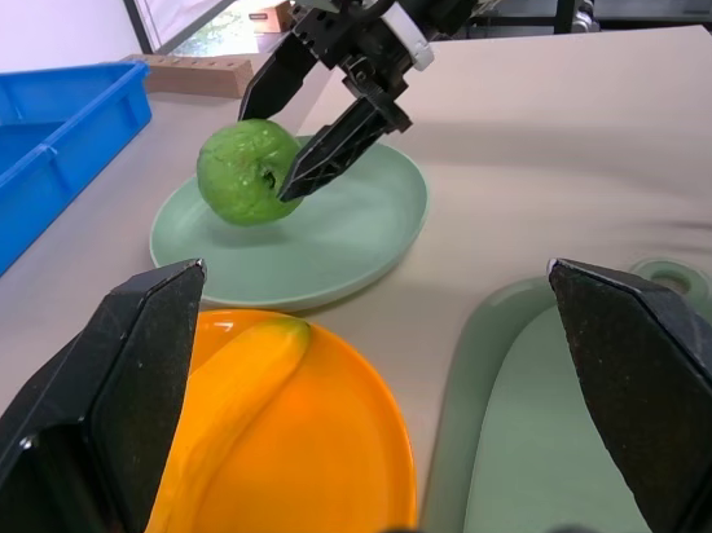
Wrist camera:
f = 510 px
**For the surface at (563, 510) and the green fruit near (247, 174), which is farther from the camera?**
the green fruit near (247, 174)

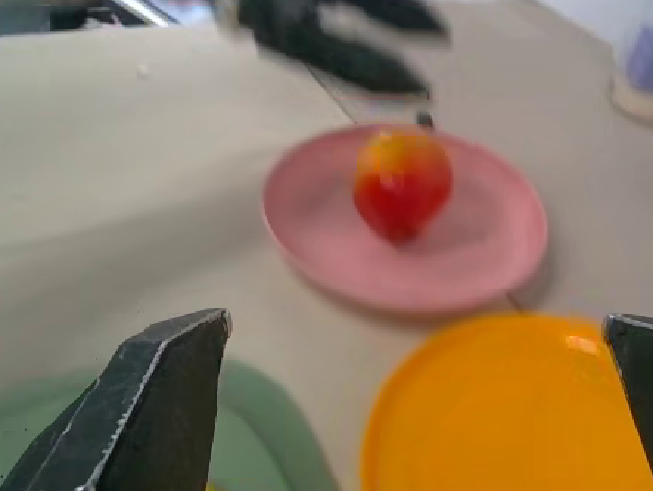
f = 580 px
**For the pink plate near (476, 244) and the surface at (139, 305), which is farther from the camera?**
the pink plate near (476, 244)

